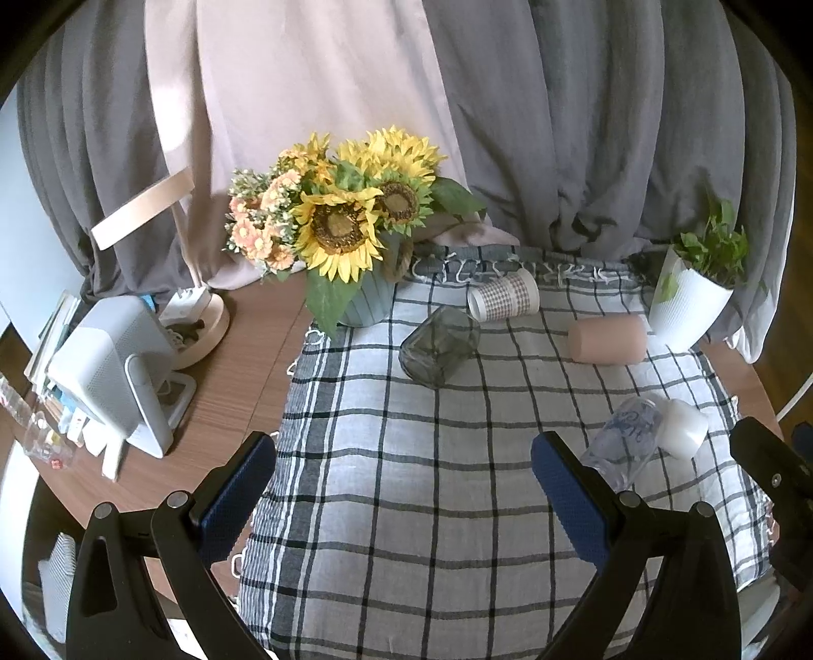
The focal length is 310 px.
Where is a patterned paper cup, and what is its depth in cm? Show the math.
Pixel: (506, 296)
Edges: (500, 277), (506, 318)
Span in the image = √((506 − 500)² + (318 − 277)²) = 41 px
True span ≈ 5.9 cm
Distance = focal length × true span ÷ span in the image = 310 × 5.9 ÷ 41 = 44.6 cm
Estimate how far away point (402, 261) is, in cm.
41.8
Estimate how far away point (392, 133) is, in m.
0.331
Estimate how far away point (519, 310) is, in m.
0.430
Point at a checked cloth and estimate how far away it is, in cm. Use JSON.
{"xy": [407, 532], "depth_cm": 26.4}
